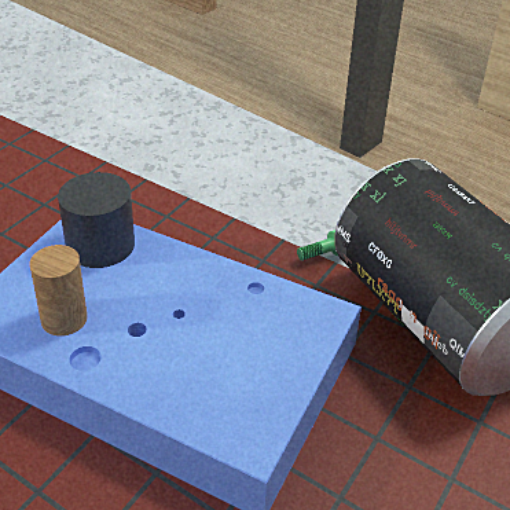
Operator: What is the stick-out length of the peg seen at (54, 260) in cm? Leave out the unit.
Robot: 3.8
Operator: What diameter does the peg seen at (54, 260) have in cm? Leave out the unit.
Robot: 2.3
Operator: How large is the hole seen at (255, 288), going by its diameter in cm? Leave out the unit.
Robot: 0.9
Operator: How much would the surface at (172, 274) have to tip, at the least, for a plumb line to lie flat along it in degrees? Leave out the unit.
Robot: 90
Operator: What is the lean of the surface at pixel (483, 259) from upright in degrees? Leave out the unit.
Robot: 71
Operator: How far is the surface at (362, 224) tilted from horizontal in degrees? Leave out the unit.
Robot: 63
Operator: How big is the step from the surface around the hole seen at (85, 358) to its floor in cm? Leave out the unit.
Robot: 0.4
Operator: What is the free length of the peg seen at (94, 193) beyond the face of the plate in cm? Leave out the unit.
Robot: 3.6
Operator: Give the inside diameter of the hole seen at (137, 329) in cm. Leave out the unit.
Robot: 0.9
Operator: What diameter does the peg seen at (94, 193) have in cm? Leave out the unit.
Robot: 3.8
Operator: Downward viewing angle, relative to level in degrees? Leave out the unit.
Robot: 42
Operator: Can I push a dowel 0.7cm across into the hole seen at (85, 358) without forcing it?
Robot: Yes
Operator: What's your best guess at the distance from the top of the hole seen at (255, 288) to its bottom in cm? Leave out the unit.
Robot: 0.3
